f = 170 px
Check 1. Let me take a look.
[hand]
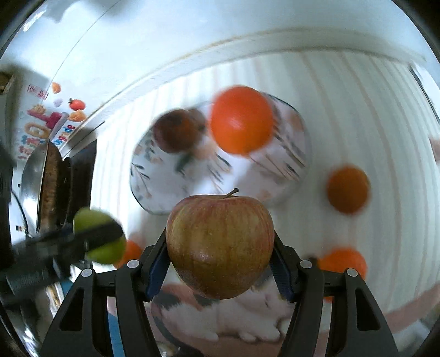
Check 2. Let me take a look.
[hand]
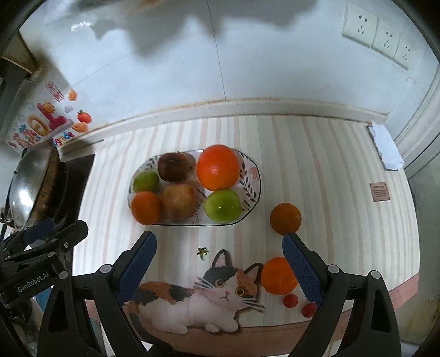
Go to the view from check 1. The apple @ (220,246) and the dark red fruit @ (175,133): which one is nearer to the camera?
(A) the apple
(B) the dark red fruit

A

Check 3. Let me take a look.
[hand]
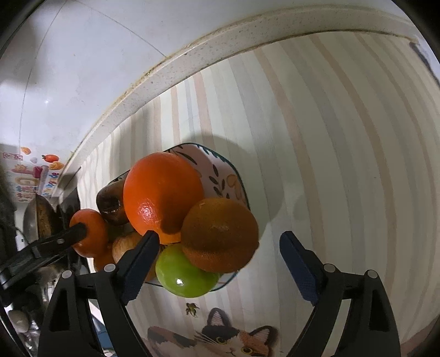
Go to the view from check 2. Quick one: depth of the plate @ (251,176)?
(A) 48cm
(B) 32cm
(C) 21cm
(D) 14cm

B

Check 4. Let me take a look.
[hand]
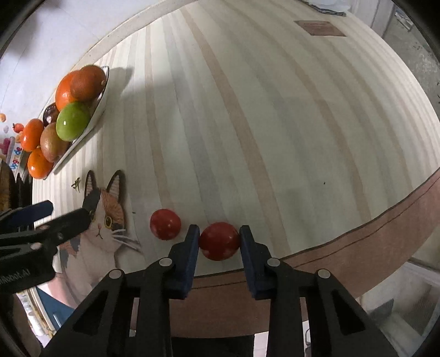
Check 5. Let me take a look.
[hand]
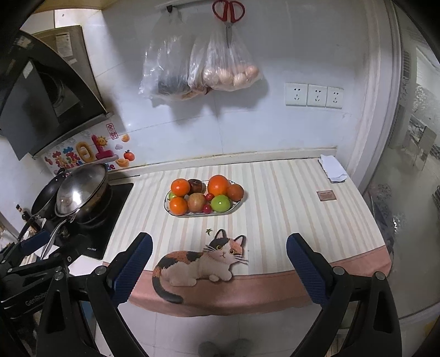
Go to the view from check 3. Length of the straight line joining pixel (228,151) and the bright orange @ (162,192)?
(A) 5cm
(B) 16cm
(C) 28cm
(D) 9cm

D

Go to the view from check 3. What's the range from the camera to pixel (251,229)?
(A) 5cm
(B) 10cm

B

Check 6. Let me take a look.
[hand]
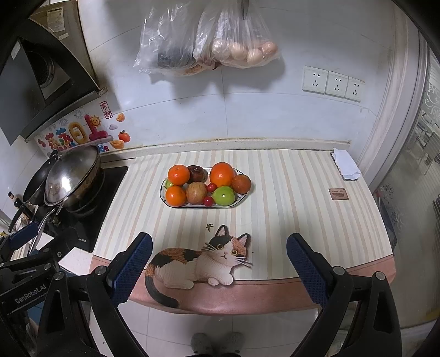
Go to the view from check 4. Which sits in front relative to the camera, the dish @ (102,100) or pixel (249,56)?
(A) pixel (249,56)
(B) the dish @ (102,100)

A

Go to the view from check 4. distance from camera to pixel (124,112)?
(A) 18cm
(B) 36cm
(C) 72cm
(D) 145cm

A

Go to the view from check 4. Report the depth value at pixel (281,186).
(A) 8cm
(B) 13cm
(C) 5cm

B

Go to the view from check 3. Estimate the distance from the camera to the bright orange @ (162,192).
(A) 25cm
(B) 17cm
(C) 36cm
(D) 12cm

D

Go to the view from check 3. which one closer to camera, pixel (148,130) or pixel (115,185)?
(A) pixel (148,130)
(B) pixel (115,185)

B

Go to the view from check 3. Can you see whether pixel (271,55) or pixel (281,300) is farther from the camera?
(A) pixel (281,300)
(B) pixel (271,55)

B

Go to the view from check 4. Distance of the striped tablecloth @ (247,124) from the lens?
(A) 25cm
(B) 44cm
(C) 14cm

C

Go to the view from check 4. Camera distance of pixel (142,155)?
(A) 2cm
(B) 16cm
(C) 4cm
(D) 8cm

B

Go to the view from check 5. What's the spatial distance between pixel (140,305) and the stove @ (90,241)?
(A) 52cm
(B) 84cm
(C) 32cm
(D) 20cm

C

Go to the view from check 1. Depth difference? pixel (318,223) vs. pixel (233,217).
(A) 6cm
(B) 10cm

B

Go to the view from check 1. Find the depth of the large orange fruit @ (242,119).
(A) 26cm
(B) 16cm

B

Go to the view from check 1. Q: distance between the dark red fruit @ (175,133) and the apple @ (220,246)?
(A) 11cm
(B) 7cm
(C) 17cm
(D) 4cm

C

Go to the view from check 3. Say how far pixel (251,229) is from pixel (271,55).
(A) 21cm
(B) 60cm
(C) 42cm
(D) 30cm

A

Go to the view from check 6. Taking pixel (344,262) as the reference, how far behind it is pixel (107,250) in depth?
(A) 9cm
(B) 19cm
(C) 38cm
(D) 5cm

A

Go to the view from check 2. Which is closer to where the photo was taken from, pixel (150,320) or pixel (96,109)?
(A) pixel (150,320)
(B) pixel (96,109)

A

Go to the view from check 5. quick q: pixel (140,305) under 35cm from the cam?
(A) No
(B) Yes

A

